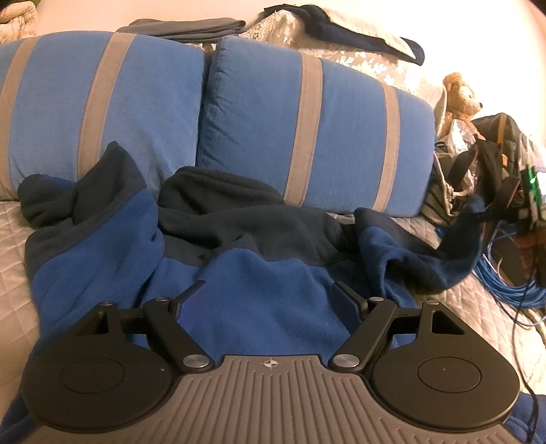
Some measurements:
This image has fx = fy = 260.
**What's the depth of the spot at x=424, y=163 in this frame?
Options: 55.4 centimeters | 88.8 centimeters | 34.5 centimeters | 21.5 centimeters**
55.4 centimeters

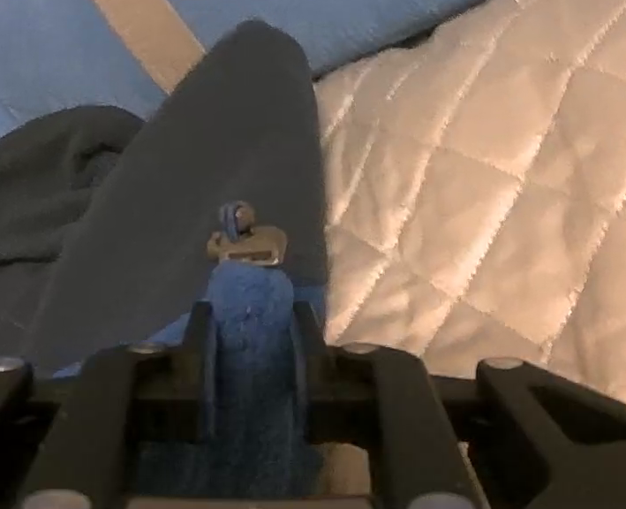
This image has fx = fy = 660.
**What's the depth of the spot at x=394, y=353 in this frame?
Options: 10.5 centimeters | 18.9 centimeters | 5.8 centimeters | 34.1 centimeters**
10.5 centimeters

